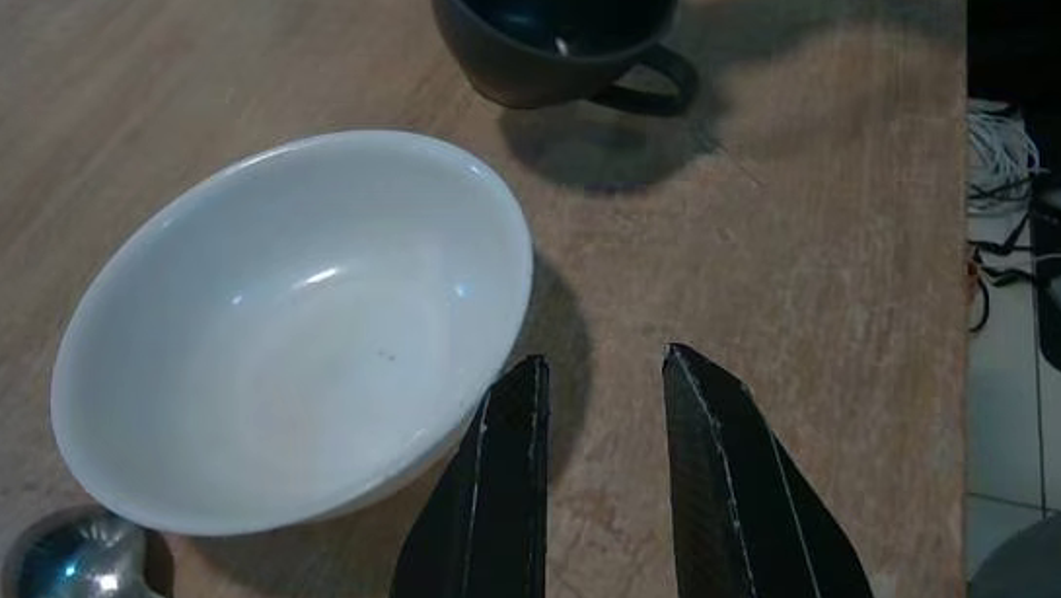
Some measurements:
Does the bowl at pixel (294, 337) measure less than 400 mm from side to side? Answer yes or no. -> yes
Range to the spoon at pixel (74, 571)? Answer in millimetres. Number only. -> 253
